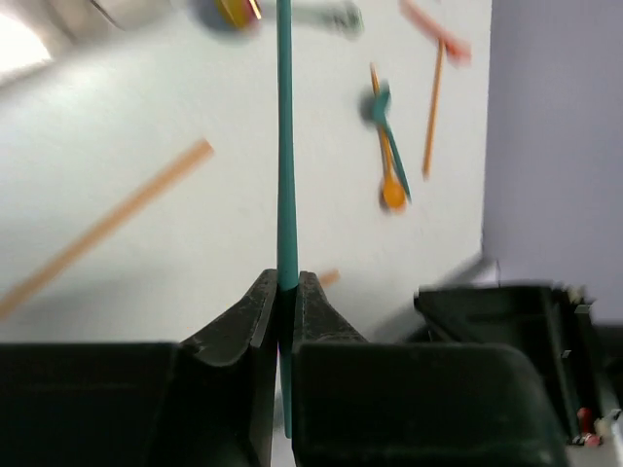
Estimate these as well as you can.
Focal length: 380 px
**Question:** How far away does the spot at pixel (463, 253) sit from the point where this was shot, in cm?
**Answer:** Close to 70 centimetres.

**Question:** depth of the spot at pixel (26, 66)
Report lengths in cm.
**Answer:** 23 centimetres, roughly.

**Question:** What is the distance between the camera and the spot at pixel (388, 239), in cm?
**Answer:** Around 52 centimetres.

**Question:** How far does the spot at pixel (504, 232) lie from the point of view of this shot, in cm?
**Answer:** Around 80 centimetres.

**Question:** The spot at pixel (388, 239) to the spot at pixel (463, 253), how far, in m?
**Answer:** ~0.26 metres

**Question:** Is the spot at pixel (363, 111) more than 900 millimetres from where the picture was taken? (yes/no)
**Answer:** No

